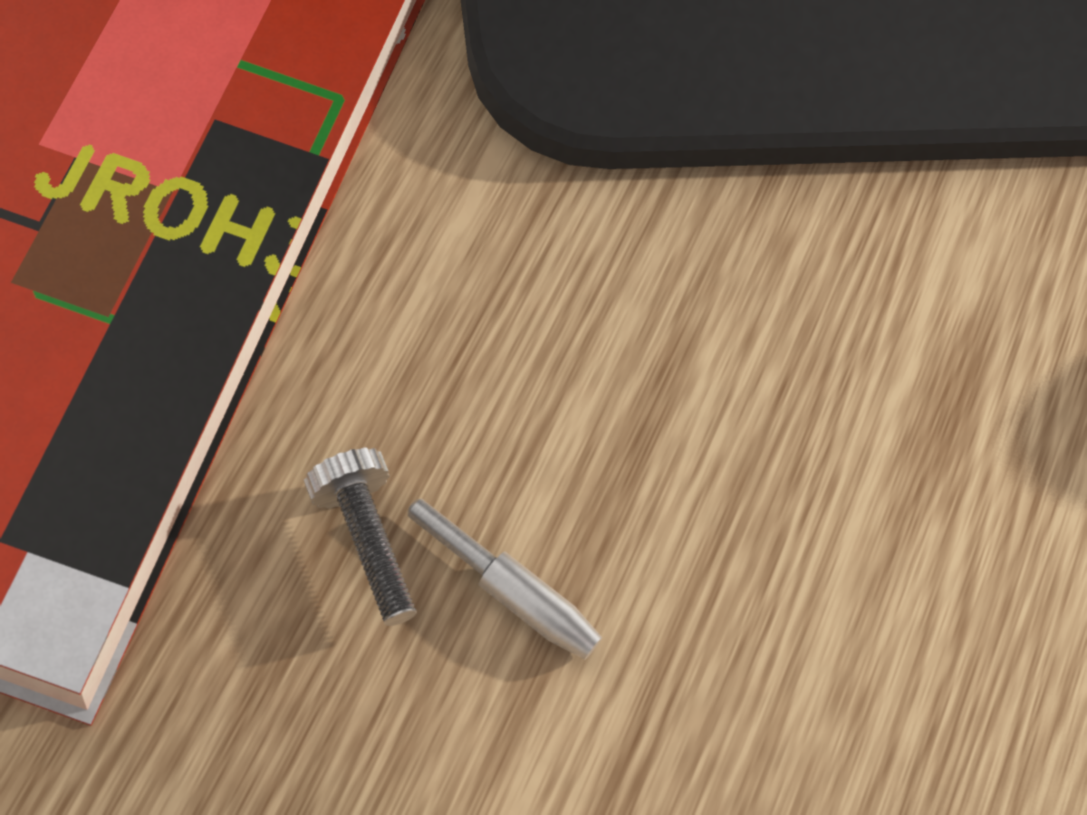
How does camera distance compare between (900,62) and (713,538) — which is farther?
(900,62)

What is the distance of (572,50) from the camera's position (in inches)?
14.12

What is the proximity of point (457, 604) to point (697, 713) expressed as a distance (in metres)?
0.04

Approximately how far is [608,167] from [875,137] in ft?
0.18

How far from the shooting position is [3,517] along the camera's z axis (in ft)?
0.96

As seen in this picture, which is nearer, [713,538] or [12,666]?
[12,666]

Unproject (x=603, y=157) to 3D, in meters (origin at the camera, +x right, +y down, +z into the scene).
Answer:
(0.012, -0.049, 0.353)

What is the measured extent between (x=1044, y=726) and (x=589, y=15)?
0.16m

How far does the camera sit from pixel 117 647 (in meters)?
0.30

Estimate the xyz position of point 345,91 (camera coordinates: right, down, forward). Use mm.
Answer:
(-37, -59, 338)

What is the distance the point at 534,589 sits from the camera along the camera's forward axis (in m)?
0.31

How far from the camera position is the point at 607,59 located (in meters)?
0.36

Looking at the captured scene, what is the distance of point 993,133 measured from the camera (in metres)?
0.36

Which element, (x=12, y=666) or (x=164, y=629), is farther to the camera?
(x=164, y=629)

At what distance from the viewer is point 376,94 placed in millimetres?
359

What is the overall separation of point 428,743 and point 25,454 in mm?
82

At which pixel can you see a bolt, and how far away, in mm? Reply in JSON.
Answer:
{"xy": [368, 534], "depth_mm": 309}

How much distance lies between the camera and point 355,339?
0.34 meters
